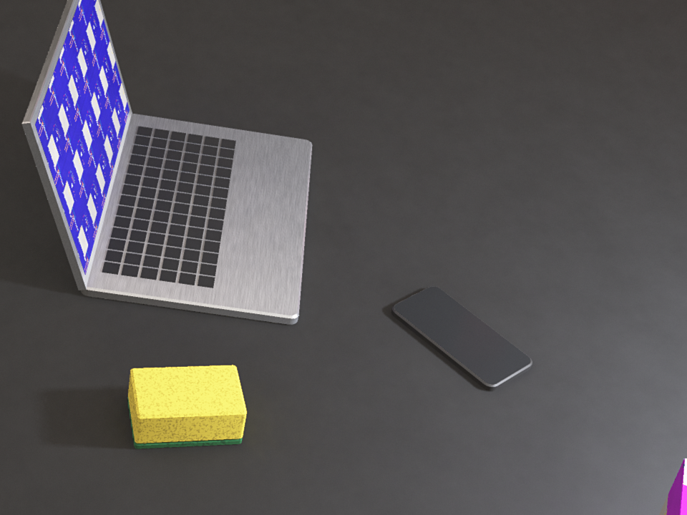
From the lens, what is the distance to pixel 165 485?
124.8 cm

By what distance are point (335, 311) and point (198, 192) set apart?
216mm

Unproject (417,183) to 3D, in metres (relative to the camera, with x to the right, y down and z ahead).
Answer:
(0.085, -0.085, 1.664)

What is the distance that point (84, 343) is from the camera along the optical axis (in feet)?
4.489

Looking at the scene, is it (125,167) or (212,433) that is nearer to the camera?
(212,433)

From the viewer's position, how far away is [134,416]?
1273mm

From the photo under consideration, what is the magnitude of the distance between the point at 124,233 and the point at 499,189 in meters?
0.453

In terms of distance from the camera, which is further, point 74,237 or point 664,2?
point 664,2

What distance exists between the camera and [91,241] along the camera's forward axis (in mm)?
1444

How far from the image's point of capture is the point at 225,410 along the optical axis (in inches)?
50.11

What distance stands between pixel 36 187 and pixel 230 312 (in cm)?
27.8

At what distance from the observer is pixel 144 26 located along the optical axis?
1.838 metres

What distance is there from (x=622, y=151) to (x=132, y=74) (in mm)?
608

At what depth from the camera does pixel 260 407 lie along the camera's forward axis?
4.398 ft

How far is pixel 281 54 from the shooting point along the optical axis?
183.9 cm

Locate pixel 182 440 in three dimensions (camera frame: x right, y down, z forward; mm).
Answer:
(-142, 162, 1280)

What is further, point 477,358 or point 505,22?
point 505,22
